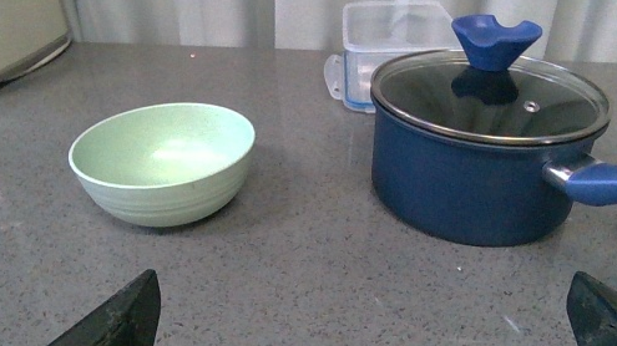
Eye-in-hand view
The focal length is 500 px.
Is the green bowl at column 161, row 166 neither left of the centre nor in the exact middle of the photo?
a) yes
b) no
b)
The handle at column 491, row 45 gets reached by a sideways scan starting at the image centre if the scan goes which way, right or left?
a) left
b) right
b)
